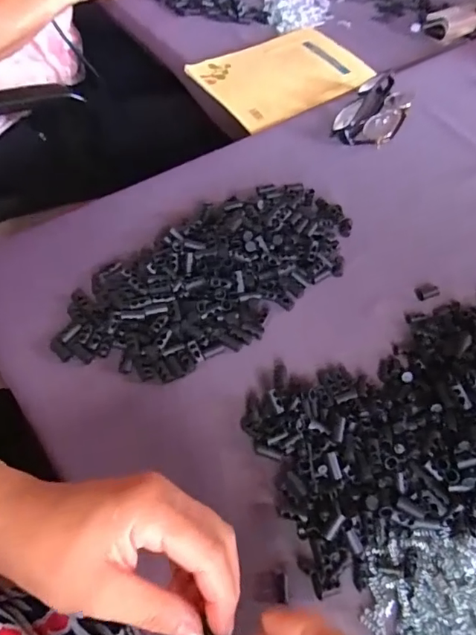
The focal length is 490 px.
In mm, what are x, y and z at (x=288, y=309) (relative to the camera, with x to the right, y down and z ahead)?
(43, -7, 410)

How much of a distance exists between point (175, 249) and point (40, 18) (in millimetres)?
383

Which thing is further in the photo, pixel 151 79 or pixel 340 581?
pixel 151 79

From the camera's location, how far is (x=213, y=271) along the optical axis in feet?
1.298

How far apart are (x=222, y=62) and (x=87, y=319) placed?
413 mm

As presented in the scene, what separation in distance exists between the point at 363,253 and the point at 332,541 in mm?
256

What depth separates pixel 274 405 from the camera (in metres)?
0.349

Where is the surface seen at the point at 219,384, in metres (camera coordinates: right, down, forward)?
(-0.014, 0.050, 0.367)

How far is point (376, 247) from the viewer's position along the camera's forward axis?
1.511ft

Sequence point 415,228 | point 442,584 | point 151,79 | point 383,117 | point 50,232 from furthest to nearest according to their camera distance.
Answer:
point 151,79
point 383,117
point 415,228
point 50,232
point 442,584

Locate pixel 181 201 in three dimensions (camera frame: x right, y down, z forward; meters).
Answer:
(-0.054, -0.111, 0.464)

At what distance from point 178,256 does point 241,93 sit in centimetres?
28.7

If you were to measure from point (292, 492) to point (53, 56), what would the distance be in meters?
0.673

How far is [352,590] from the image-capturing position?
0.989ft

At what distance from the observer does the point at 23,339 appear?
0.379m

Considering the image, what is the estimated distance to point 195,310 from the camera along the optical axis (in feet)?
1.254

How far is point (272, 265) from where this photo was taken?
1.356 ft

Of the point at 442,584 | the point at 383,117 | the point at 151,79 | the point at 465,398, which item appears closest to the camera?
the point at 442,584

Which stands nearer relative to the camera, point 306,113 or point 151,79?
point 306,113

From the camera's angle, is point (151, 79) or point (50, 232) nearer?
point (50, 232)

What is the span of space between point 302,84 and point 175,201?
26.8 centimetres

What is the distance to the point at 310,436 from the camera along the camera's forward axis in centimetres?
34.2

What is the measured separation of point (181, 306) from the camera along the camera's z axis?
1.254ft
